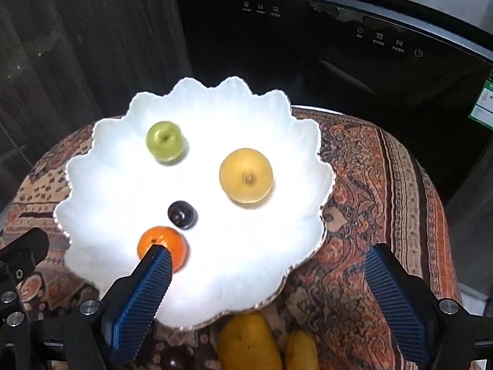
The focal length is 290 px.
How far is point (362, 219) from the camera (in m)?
0.293
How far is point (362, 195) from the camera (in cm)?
31.2
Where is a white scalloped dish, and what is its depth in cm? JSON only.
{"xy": [244, 252], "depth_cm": 27.0}
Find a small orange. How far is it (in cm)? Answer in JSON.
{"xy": [158, 235], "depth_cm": 24.6}
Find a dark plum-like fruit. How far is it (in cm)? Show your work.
Location: (181, 214)
Edges: (172, 202), (191, 226)
Size in pixels = sqrt((191 - 172)^2 + (226 - 202)^2) = 31 px
True size ≈ 3.0 cm
Distance from the camera = focal length * true size / size in pixels = 290 * 3.0 / 31 = 28.1 cm
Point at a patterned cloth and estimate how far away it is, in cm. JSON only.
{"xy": [385, 197], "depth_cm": 30.7}
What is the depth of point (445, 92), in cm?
32.5
